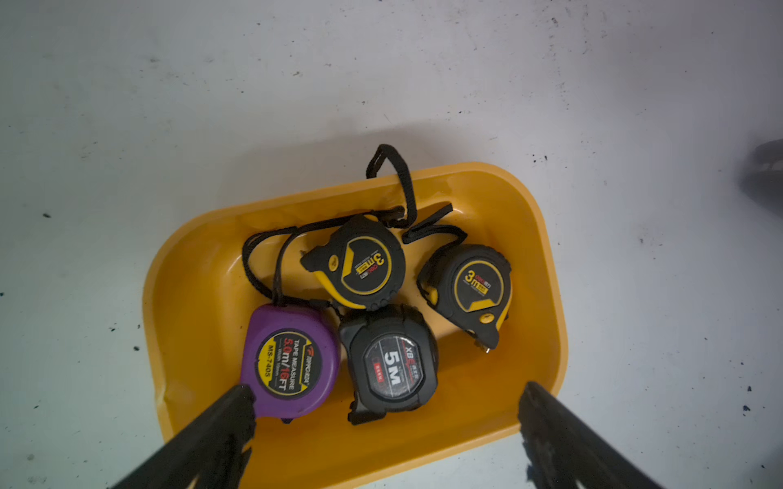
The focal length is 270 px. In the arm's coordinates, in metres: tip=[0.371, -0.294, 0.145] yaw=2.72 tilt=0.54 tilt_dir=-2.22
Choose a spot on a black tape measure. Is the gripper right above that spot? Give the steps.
Black tape measure: pixel (387, 338)
Spot straight below the gripper: (368, 328)
Gap right in the picture ≈ 0.013 m
Gap up in the picture ≈ -0.006 m
Picture right, in the arm's axes = (cos(yaw), sin(yaw)) = (cos(2.72), sin(2.72)) = (-0.912, 0.409)
Picture up, in the arm's axes = (-sin(yaw), cos(yaw)) = (-0.409, -0.912)
Move = gap right * picture right + gap up * picture up = 0.013 * (-0.912, 0.409) + (-0.006) * (-0.409, -0.912) = (-0.009, 0.011) m
Goal = tip + move = (0.371, -0.294) + (-0.009, 0.011) = (0.362, -0.283) m
Length of the move = sqrt((-0.009)^2 + 0.011^2) = 0.014 m
Lined up (within 0.02 m)? 0.014 < 0.02, so yes
